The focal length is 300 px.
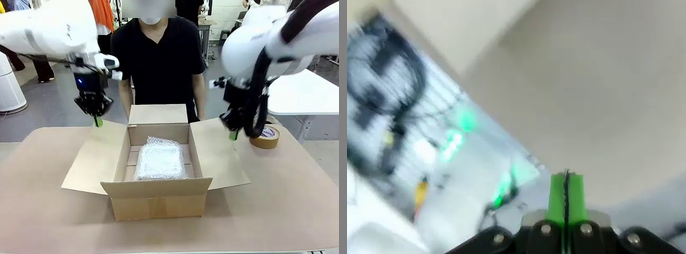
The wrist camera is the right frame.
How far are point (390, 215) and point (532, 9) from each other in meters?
0.749

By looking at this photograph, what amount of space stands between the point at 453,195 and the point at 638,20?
40.7cm

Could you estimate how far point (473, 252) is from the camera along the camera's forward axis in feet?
0.309

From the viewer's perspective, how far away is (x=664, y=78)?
363 millimetres

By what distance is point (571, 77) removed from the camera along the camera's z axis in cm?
39.6

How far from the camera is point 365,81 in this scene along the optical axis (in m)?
0.669

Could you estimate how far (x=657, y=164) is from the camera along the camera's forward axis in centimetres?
44.1

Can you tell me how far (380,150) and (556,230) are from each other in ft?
2.389

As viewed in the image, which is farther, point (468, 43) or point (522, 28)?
point (522, 28)

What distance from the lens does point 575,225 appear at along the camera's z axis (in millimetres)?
104

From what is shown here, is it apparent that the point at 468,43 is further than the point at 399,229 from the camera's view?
No

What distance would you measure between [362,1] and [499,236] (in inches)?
10.96

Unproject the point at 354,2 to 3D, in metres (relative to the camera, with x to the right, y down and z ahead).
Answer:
(-0.169, -0.122, 0.260)

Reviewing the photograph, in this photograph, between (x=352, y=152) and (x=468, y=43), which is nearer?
(x=468, y=43)

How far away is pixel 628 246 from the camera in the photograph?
0.091 meters

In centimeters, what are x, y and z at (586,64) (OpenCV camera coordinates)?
(9.0, -8.1, 38.1)

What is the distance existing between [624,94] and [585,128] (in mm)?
76

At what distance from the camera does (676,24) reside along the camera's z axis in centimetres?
32.1

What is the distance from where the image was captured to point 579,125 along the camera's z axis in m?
0.435

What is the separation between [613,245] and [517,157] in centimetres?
58.9

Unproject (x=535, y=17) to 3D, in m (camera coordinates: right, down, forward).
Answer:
(0.022, -0.137, 0.362)

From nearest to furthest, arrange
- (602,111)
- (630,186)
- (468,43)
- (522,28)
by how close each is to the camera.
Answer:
(468,43)
(522,28)
(602,111)
(630,186)

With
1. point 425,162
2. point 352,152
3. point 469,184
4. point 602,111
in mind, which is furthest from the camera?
point 352,152
